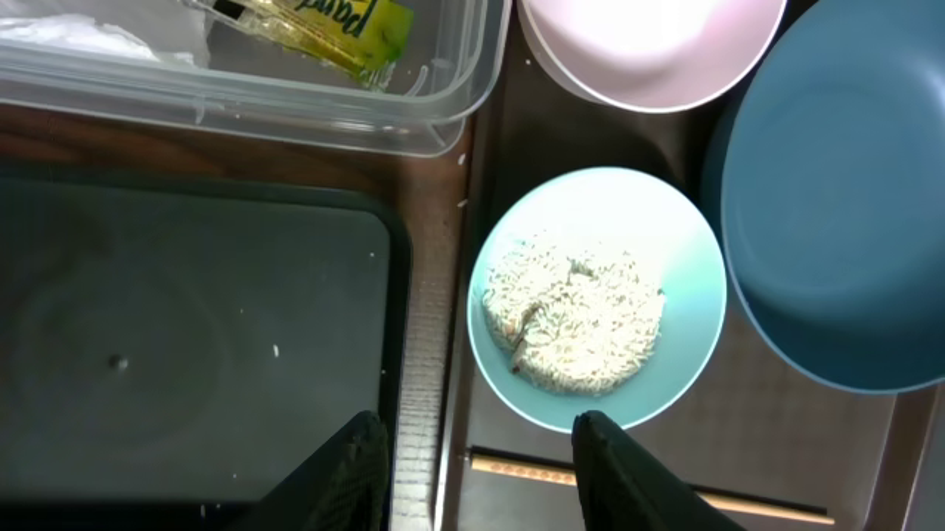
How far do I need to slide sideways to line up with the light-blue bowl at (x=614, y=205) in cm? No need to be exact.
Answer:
right: 7
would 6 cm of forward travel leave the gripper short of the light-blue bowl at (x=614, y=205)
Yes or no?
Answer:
Yes
